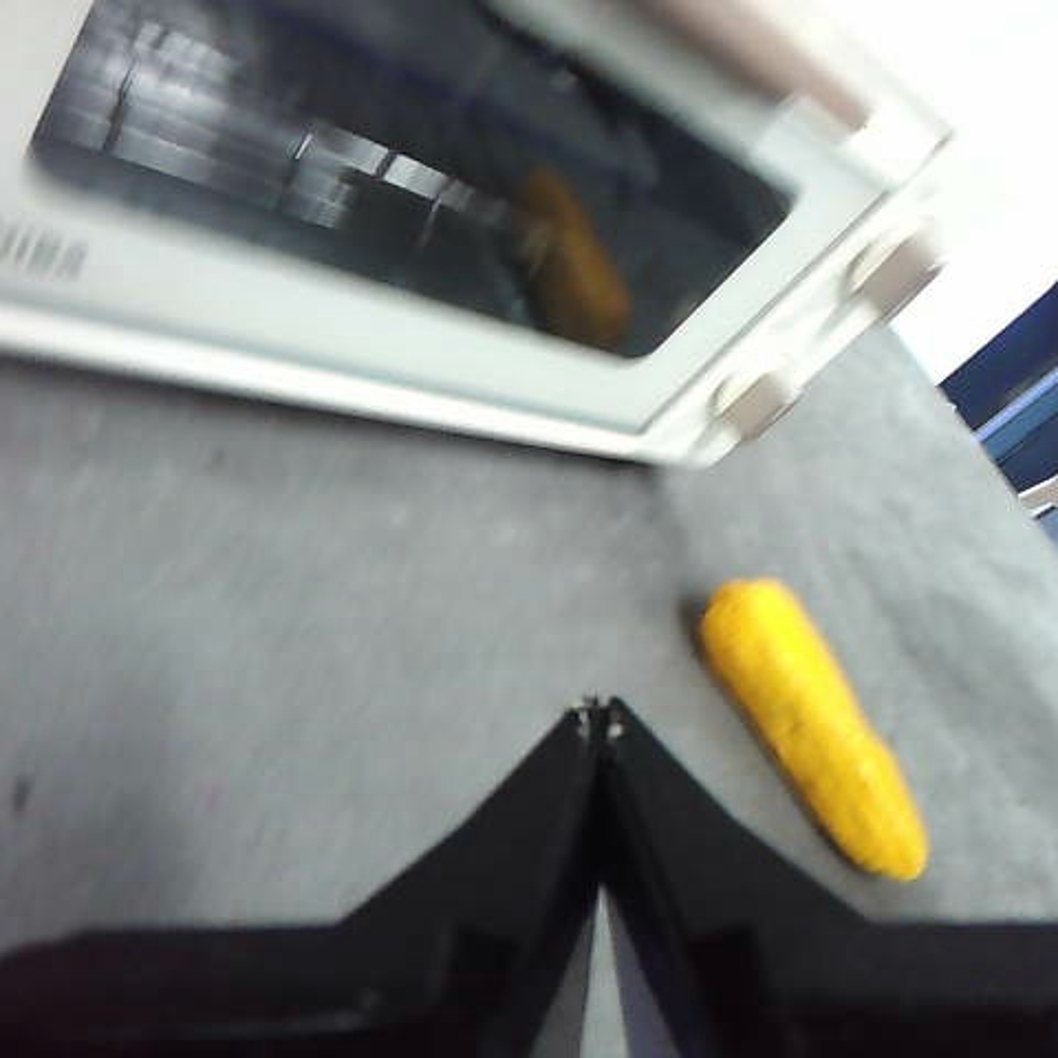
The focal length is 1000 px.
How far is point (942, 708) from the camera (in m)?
0.554
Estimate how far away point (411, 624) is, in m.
0.323
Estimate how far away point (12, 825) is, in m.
0.211
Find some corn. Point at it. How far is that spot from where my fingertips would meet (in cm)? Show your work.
Where the fingertips would meet: at (606, 770), depth ≈ 12.3 cm
Corn: at (765, 649), depth ≈ 40.8 cm
Ahead = object depth - fingertip depth = 40.8 - 12.3 = 28.5 cm
Right of the fingertips ≈ 6.7 cm
Down from the fingertips ≈ 1.9 cm
Distance = √(ahead² + right² + down²) = √(28.5² + 6.7² + 1.9²) = 29.3 cm
